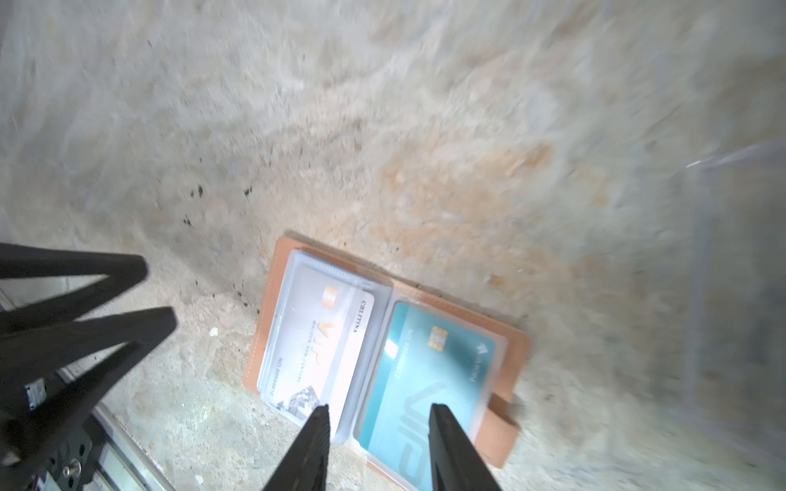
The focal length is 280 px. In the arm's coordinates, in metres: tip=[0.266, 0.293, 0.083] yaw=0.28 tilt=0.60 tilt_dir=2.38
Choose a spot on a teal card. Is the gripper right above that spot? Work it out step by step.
Teal card: pixel (425, 374)
Going straight down, the gripper lands at: (419, 363)
Error right in the picture ≈ 0.004 m
Error up in the picture ≈ -0.005 m
Picture right, in the arm's axes = (cos(yaw), sin(yaw)) = (cos(0.28), sin(0.28)) = (0.961, 0.276)
Picture up, in the arm's axes = (-sin(yaw), cos(yaw)) = (-0.276, 0.961)
Move = error right × picture right + error up × picture up = 0.004 × (0.961, 0.276) + (-0.005) × (-0.276, 0.961) = (0.005, -0.004) m
Goal = tip + move = (0.266, 0.293) + (0.005, -0.004) = (0.271, 0.289) m
Distance to move = √(0.005² + (-0.004)²) = 0.006 m
Lined up (within 0.02 m)? 0.006 < 0.02, so yes
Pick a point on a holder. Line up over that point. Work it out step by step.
Holder: pixel (515, 356)
Going straight down, the gripper lands at: (419, 363)
Error right in the picture ≈ 0.050 m
Error up in the picture ≈ 0.007 m
Picture right, in the arm's axes = (cos(yaw), sin(yaw)) = (cos(0.28), sin(0.28)) = (0.961, 0.276)
Picture up, in the arm's axes = (-sin(yaw), cos(yaw)) = (-0.276, 0.961)
Move = error right × picture right + error up × picture up = 0.050 × (0.961, 0.276) + 0.007 × (-0.276, 0.961) = (0.046, 0.021) m
Goal = tip + move = (0.266, 0.293) + (0.046, 0.021) = (0.312, 0.314) m
Distance to move = √(0.046² + 0.021²) = 0.051 m
Lined up before moving (within 0.02 m)? 0.051 ≥ 0.02, so no
